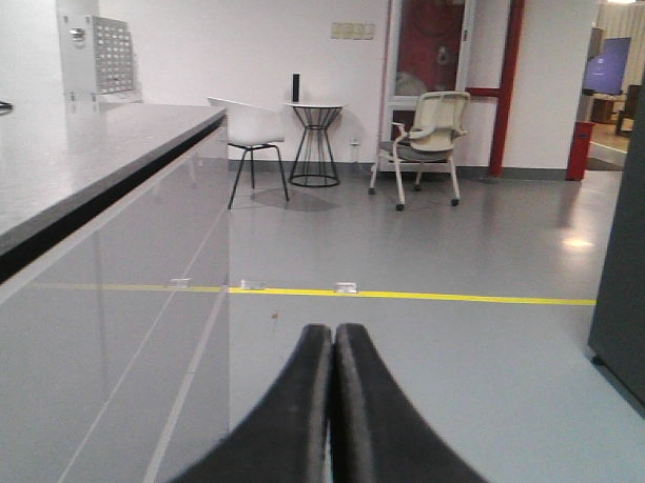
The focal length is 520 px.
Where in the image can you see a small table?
(314,144)

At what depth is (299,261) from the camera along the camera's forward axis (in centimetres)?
293.0

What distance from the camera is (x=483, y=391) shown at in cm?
185.0

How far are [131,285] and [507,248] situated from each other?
9.731ft

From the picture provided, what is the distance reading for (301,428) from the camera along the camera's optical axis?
0.078 m

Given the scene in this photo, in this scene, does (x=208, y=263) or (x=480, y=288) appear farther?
(x=480, y=288)

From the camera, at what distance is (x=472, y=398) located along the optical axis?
1.806 m

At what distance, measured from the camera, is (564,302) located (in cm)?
254.9

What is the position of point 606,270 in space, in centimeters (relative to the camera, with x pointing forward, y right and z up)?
(196.3, 103.7, -10.6)

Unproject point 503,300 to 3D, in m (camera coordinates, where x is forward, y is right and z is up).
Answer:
(2.551, 0.863, -0.280)

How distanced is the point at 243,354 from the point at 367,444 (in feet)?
6.498

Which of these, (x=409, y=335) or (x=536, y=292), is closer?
(x=409, y=335)

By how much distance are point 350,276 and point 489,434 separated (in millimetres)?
1234

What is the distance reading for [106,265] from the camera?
55.4cm

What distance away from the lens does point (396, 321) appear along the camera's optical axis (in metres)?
2.305

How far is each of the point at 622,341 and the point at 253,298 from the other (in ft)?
4.861

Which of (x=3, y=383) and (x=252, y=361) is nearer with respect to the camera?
(x=3, y=383)

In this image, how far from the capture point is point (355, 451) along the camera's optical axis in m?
0.075
